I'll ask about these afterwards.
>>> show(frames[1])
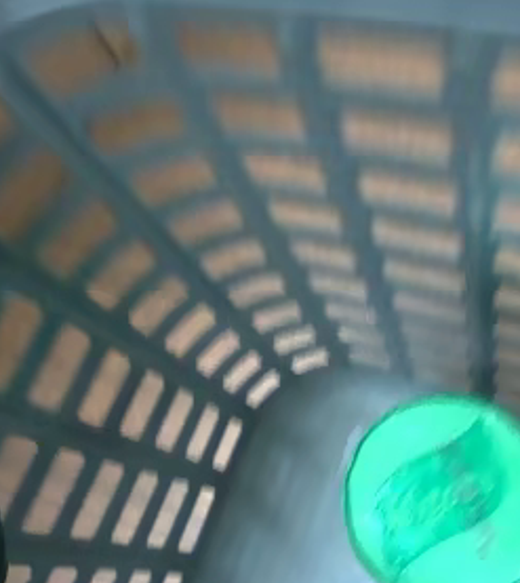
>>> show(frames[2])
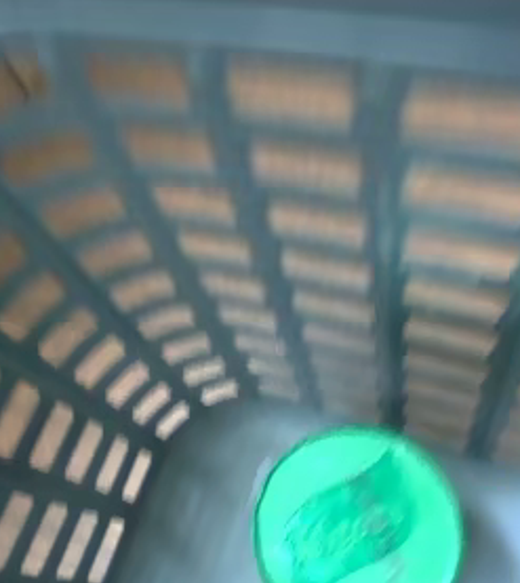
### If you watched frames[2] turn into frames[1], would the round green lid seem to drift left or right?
right

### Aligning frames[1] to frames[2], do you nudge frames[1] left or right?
left

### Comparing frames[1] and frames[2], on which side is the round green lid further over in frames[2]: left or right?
left

